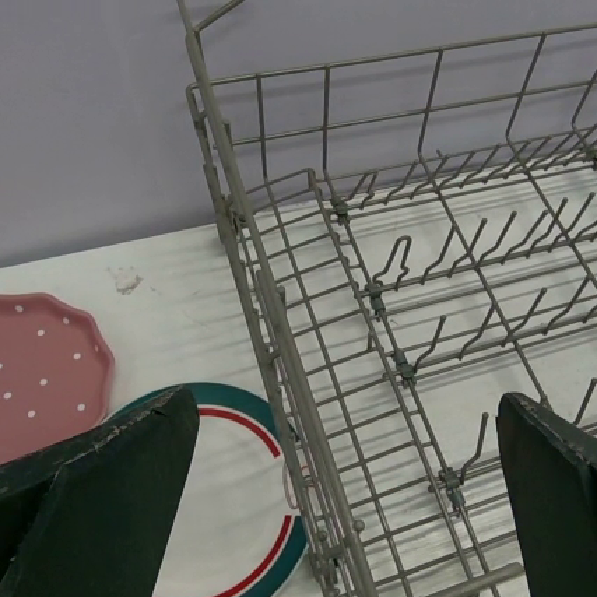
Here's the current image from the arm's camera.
the pink dotted plate at (18, 364) side relative to gripper (left/right) = Left.
fingertip-to-teal-and-red-rimmed round plate at (236, 545) lateral offset = Left: 9 centimeters.
